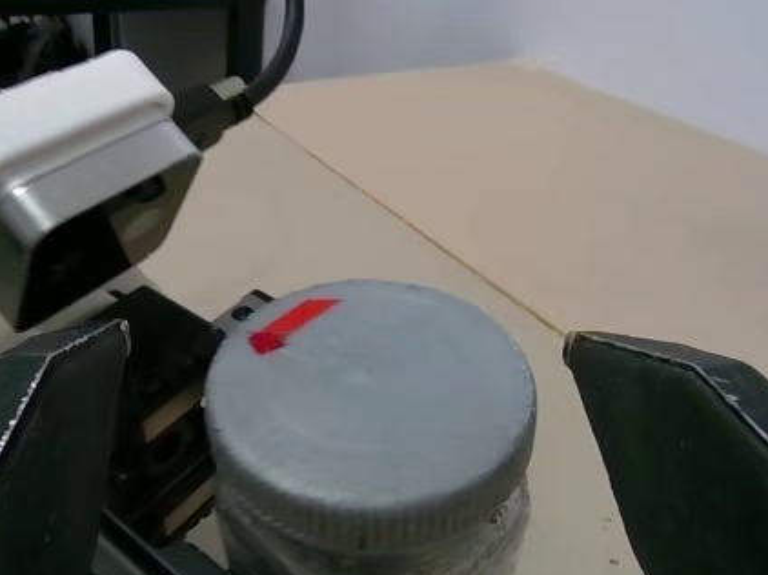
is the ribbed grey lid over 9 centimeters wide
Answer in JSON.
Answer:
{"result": false}
